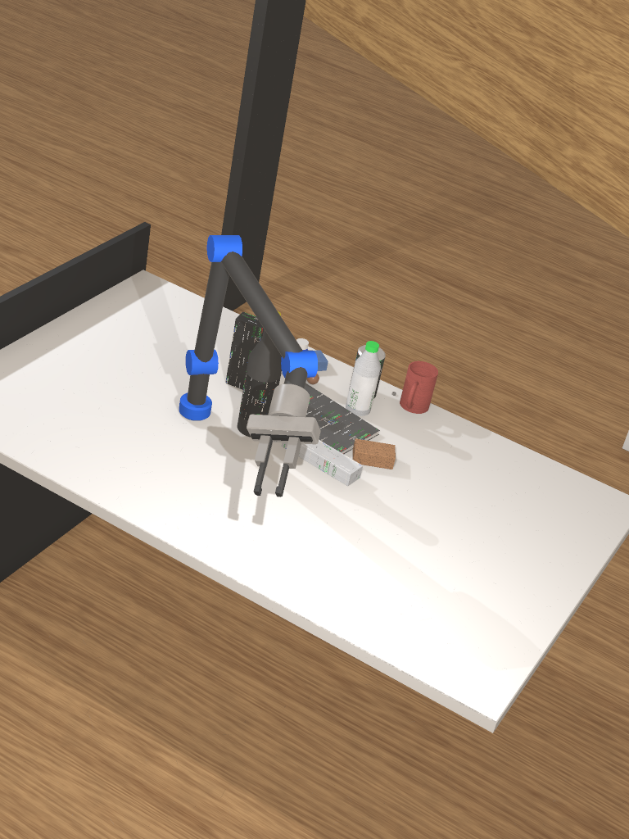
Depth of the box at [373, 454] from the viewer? 2.98 m
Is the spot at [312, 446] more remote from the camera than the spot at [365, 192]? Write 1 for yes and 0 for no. 0
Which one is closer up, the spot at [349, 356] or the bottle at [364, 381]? the bottle at [364, 381]
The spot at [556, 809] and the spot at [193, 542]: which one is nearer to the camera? the spot at [193, 542]
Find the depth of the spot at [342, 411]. 3.13 m
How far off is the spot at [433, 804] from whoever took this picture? 3.22 m
